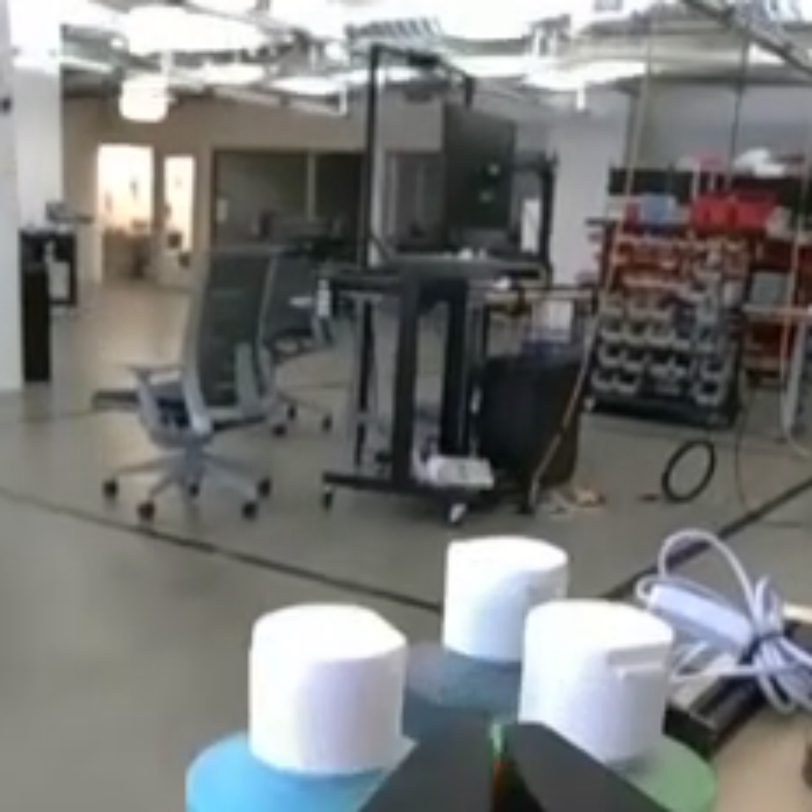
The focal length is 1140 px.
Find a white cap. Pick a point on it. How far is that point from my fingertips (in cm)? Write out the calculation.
Where the fingertips would meet: pixel (496, 765), depth ≈ 11.0 cm
White cap: pixel (502, 572), depth ≈ 24.6 cm
Ahead = object depth - fingertip depth = 24.6 - 11.0 = 13.6 cm
Right of the fingertips ≈ 1.4 cm
Down from the fingertips ≈ -1.8 cm
Distance = √(ahead² + right² + down²) = √(13.6² + 1.4² + (-1.8)²) = 13.8 cm
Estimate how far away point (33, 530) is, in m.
3.78
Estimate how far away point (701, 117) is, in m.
5.65
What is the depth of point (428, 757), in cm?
9.6
